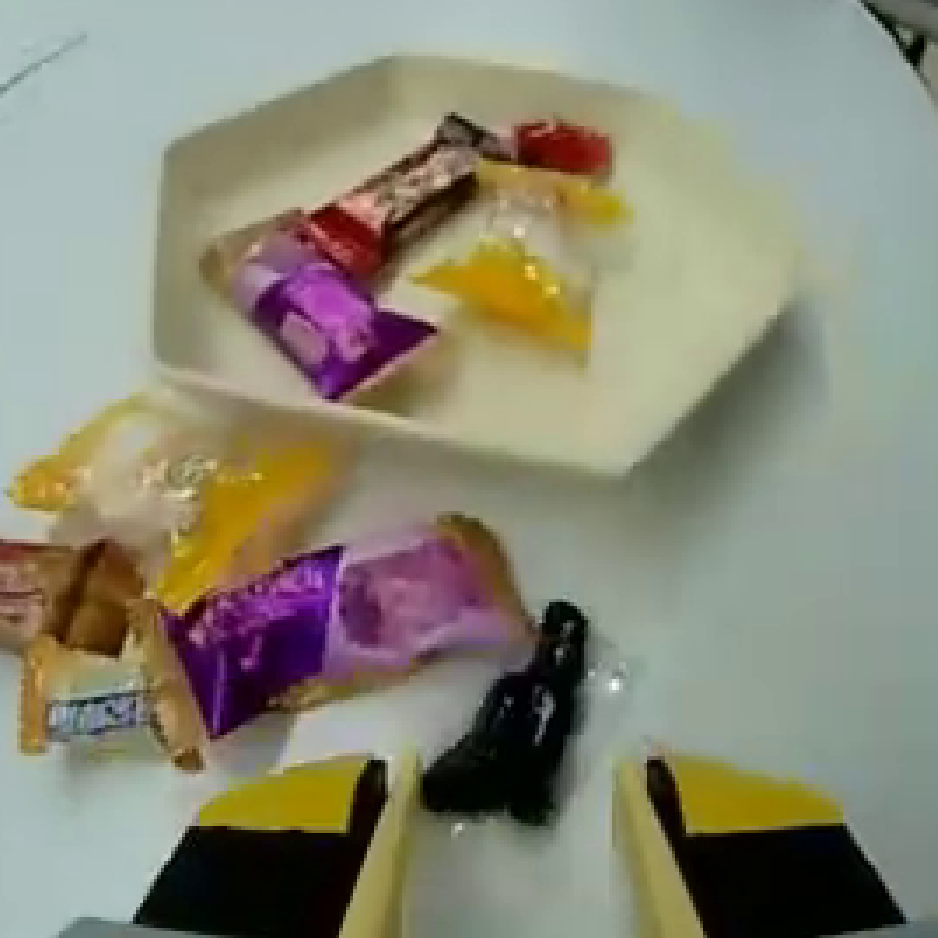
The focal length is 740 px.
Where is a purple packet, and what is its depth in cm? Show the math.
Pixel: (337, 621)
Opposite edges: (312, 555), (352, 689)
Size in pixels = sqrt((352 - 312)^2 + (689 - 555)^2) = 140 px
Real size: about 2.9 cm
Distance from the camera = focal length * real size / size in pixels = 740 * 2.9 / 140 = 15.3 cm
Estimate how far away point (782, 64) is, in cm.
41.2
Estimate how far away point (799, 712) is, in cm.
15.9
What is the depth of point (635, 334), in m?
0.224
